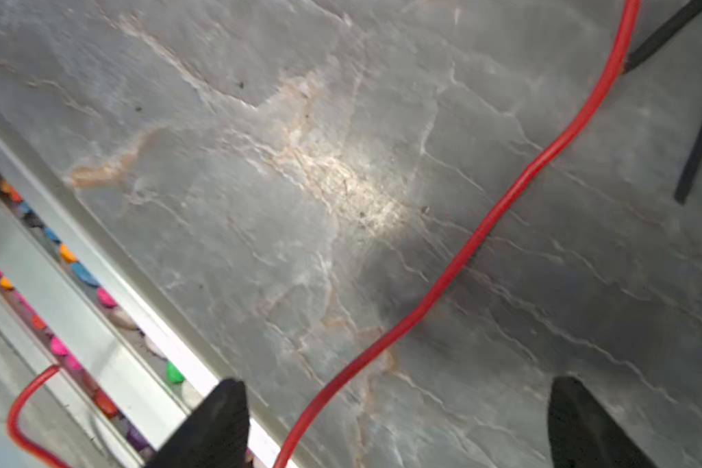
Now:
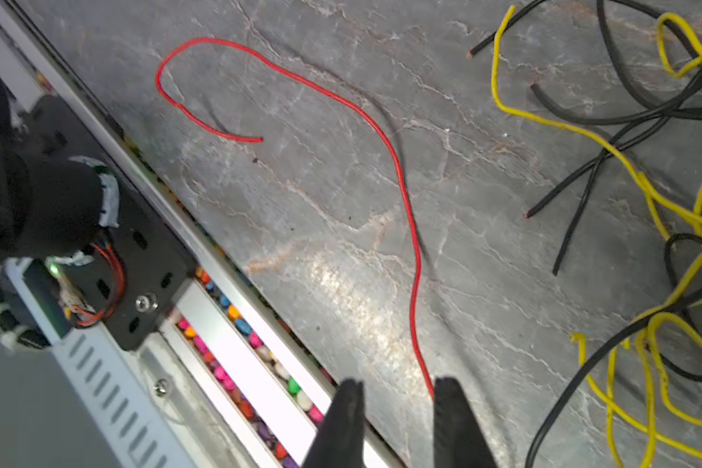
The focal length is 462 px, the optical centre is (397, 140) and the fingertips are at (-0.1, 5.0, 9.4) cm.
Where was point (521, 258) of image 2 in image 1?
[596, 162]
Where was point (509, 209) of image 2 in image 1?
[575, 56]
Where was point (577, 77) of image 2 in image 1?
out of view
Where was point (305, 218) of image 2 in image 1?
[160, 87]
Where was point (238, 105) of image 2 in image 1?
out of view
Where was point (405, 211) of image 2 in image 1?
[348, 67]
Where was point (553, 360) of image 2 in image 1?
[654, 366]
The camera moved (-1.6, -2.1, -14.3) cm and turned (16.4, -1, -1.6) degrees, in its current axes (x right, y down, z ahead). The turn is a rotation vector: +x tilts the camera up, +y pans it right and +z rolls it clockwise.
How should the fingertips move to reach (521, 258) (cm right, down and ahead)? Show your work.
In image 1: (596, 162)
Lens distortion: small
Without the rotation = (596, 162) rotated by (-16.4, 1, 1.6) degrees = (615, 307)
Disparity in x = 615 - 521 = 94 px
Pixels from centre = 615 - 397 = 218 px
Depth = (focal length * move right - pixels from centre * move ahead) / disparity = (462 * (-1.6) - 218 * (-14.3)) / 94 = (-739.2 - (-3117.4)) / 94 = 2378.2 / 94 = 25.3 cm
Right of the camera ≈ 6.8 cm
Down from the camera ≈ 6.1 cm
From the fingertips = (right, down, depth) - fingertips = (6.8, 6.1, 25.3) - (-0.1, 5.0, 9.4) = (6.9, 1.1, 15.9) cm
Between the fingers? no
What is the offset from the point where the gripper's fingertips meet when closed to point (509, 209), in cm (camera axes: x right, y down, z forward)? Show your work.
In image 1: (575, 56)
Lens distortion: small
Without the rotation = (575, 56) rotated by (-16.4, 1, 1.6) degrees = (583, 194)
Disparity in x = 583 - 509 = 74 px
Pixels from centre = 583 - 397 = 186 px
Depth = (focal length * move right - pixels from centre * move ahead) / disparity = (462 * (-1.6) - 186 * (-14.3)) / 74 = (-739.2 - (-2659.8)) / 74 = 1920.6 / 74 = 26.0 cm
Right of the camera ≈ 6.3 cm
Down from the camera ≈ 3.6 cm
From the fingertips = (right, down, depth) - fingertips = (6.3, 3.6, 26.0) - (-0.1, 5.0, 9.4) = (6.4, -1.4, 16.6) cm
Between the fingers? no
